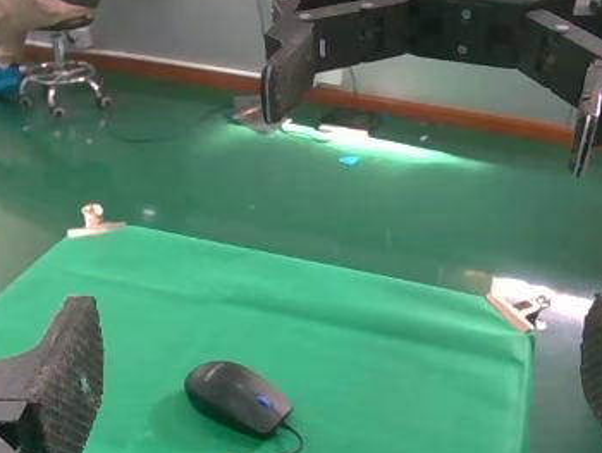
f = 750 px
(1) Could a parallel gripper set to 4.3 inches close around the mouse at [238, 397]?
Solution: Yes
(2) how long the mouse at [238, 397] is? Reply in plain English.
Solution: About 4 inches, I think.
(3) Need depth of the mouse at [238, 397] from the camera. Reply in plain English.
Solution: It's roughly 27 inches from the lens.
